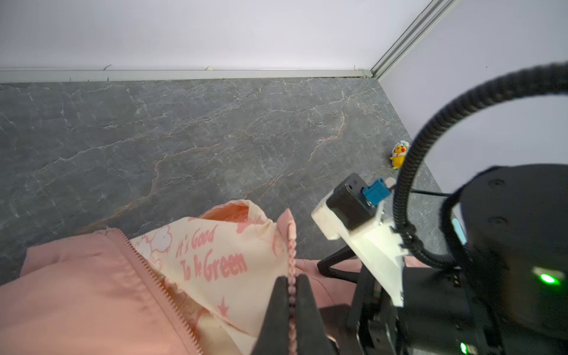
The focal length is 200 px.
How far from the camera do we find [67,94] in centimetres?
26.1

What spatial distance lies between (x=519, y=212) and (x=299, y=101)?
0.391 m

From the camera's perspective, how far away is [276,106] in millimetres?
402

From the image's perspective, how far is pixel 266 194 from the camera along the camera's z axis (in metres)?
0.325

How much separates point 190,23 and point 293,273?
0.371 metres

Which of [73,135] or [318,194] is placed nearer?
[73,135]

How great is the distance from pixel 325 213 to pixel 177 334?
0.522ft

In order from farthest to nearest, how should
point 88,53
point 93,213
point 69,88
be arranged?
point 88,53
point 69,88
point 93,213

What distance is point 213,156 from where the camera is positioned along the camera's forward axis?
0.311 meters

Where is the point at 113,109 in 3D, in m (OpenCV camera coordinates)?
(-0.243, -0.085, 0.278)

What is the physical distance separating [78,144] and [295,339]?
330 mm

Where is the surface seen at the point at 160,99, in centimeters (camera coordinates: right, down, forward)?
(-19.7, -10.8, 30.9)

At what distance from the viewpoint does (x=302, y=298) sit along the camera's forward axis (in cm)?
7.4

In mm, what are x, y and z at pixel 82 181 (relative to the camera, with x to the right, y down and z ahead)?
(-243, 8, 236)

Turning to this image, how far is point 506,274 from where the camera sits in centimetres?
8.9

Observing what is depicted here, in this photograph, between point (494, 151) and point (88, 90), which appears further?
point (494, 151)

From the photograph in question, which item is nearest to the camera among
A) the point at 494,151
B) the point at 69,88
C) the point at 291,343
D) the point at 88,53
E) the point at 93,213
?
the point at 291,343

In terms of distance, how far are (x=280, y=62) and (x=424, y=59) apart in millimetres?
404

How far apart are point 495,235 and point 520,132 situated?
551 mm

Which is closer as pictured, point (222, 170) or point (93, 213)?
point (93, 213)

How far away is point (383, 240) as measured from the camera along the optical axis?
0.455 ft

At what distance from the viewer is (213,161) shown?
1.013ft

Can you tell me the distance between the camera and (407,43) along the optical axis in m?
0.554
